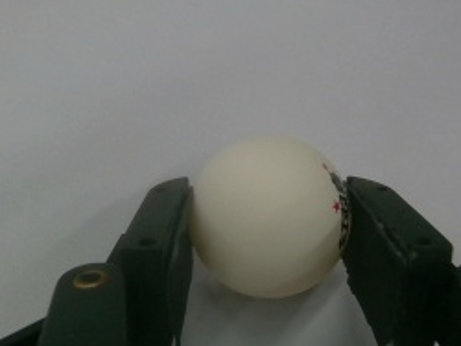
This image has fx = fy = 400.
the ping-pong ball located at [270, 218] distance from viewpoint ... 3 inches
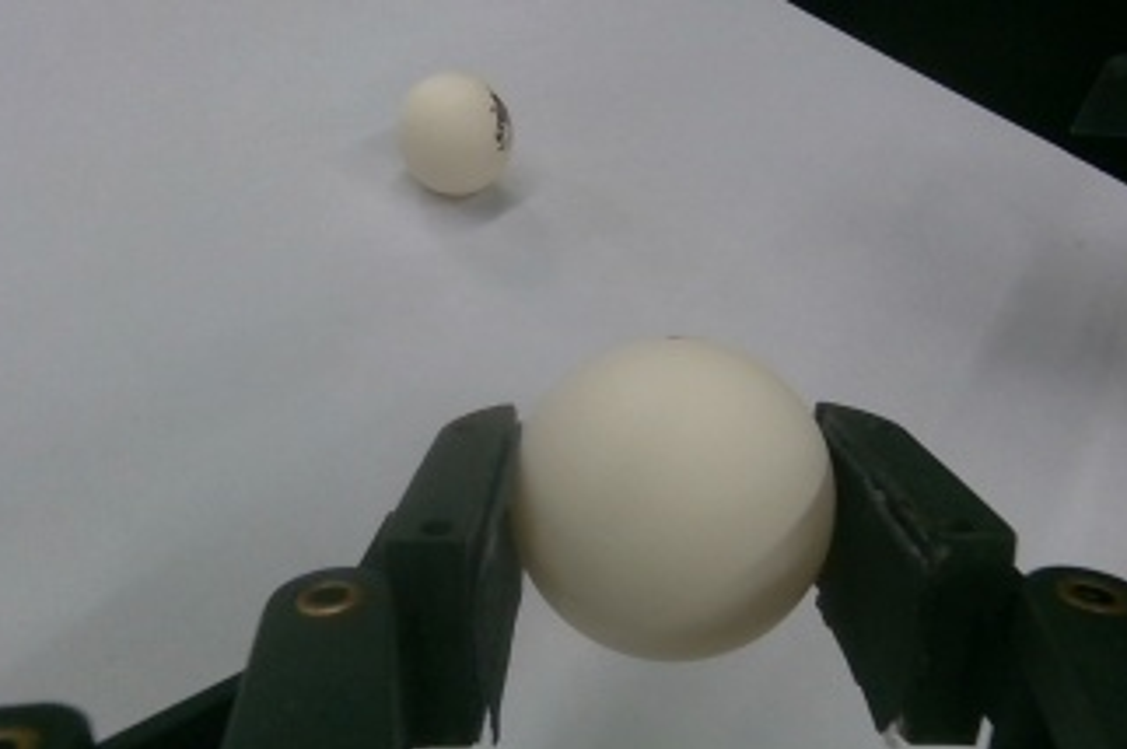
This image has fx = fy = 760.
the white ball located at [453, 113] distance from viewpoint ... 10 inches
